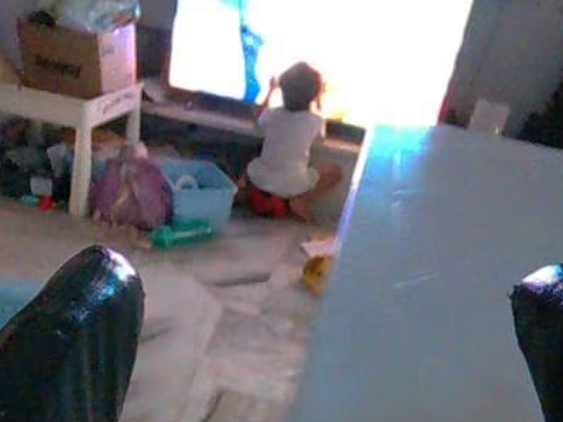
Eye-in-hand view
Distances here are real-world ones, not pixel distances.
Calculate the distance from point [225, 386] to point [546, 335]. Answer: The Euclidean distance from point [225, 386] to point [546, 335] measures 1278 mm.
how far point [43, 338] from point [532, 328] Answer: A string stretched from point [43, 338] to point [532, 328] would measure 77 mm.
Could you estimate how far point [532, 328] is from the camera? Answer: In camera coordinates, point [532, 328] has a depth of 96 mm.
